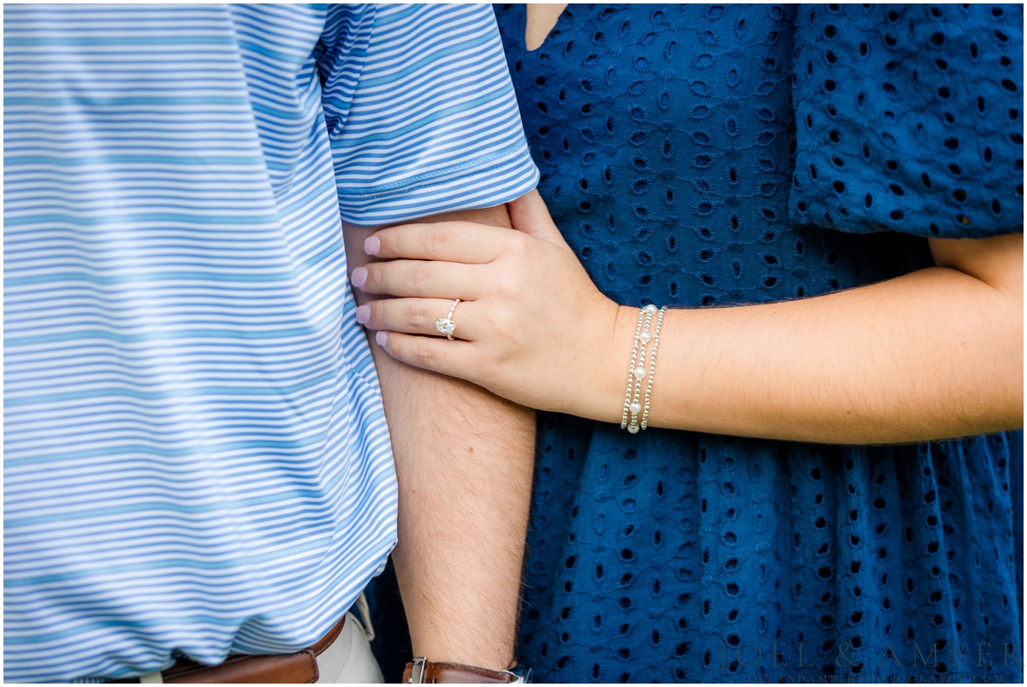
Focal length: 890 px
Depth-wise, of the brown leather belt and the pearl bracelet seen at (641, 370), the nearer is the brown leather belt.
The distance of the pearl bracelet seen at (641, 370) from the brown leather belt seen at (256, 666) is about 23 cm.
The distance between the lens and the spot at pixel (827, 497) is 49 cm.
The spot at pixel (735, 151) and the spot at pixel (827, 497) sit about 19 cm from each other.
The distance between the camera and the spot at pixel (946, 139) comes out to 39 cm.
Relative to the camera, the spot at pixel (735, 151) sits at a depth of 46 cm.
